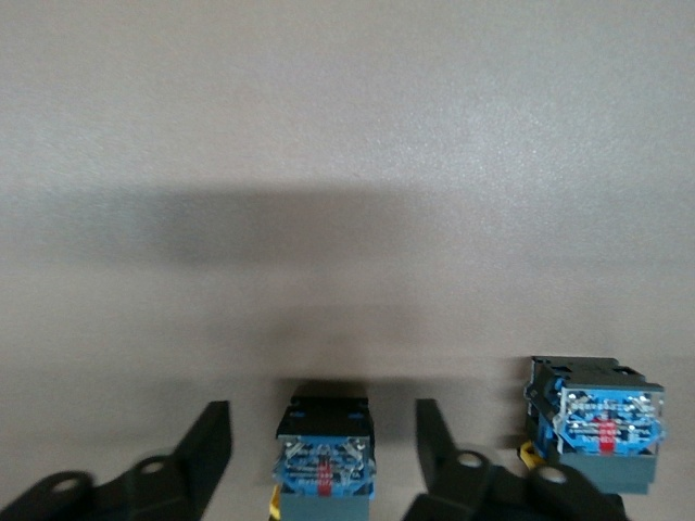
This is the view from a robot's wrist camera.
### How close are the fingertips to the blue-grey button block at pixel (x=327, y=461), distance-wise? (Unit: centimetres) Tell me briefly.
The separation between the fingertips and the blue-grey button block at pixel (x=327, y=461) measures 2.1 cm.

